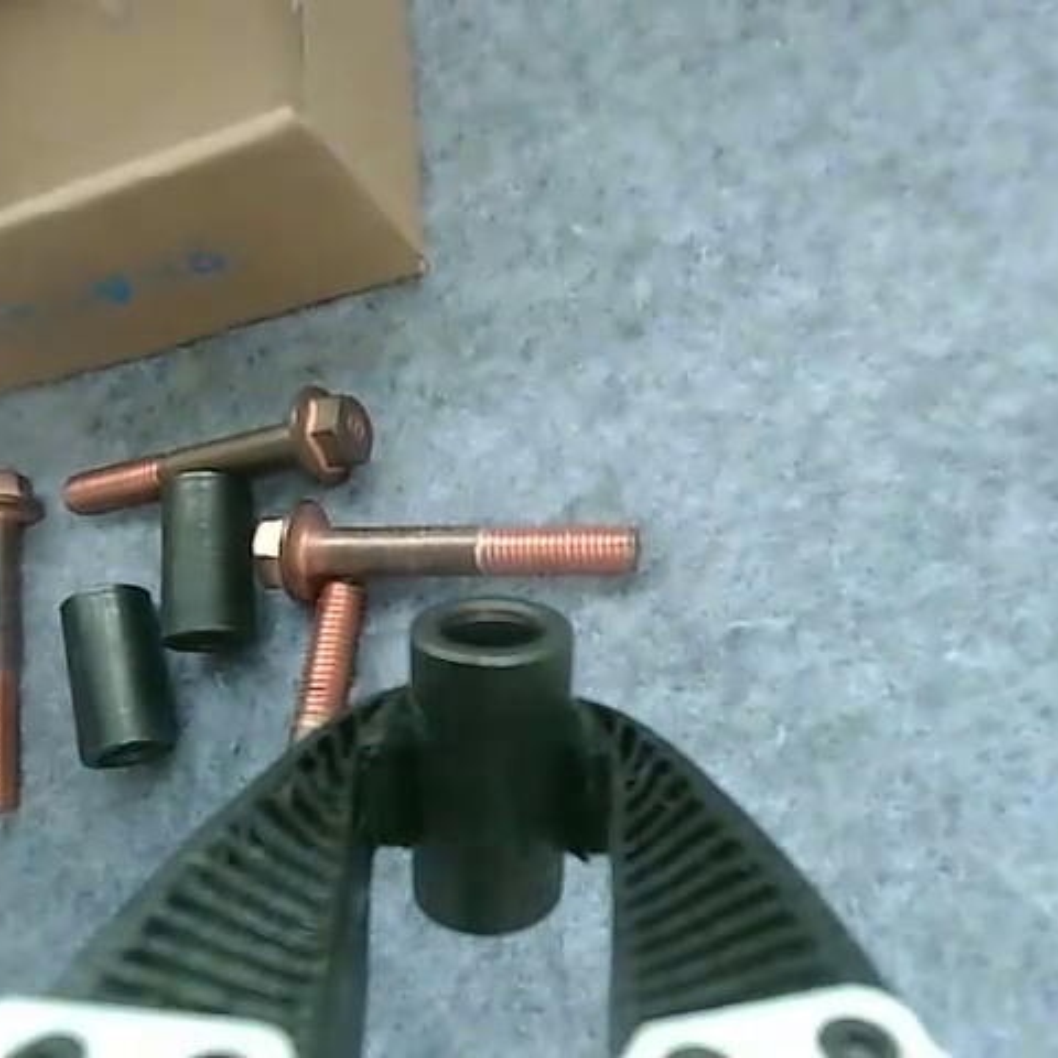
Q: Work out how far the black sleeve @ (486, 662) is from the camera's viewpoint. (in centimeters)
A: 10.2 cm
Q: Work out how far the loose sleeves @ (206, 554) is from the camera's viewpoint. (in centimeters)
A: 20.0 cm
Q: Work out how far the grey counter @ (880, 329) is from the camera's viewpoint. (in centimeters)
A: 18.5 cm
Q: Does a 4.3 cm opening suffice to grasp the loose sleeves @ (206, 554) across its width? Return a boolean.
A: True
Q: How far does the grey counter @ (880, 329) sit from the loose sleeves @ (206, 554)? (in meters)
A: 0.138 m
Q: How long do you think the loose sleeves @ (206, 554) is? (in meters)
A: 0.037 m
